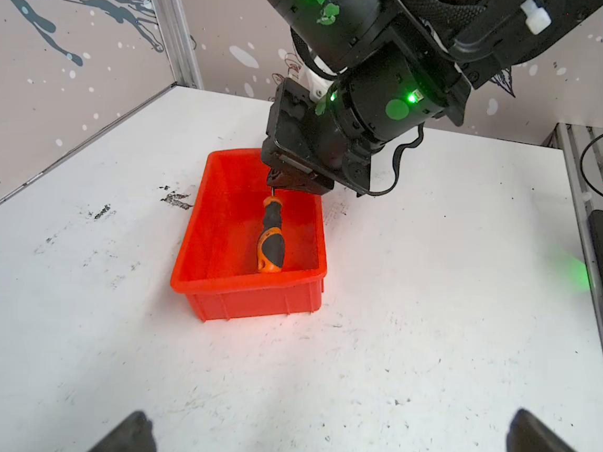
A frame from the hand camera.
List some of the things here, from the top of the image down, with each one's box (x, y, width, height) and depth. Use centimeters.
- red plastic bin: [170, 149, 157, 172]; 37.9 cm
- orange black screwdriver: [257, 191, 29, 82]; 32.1 cm

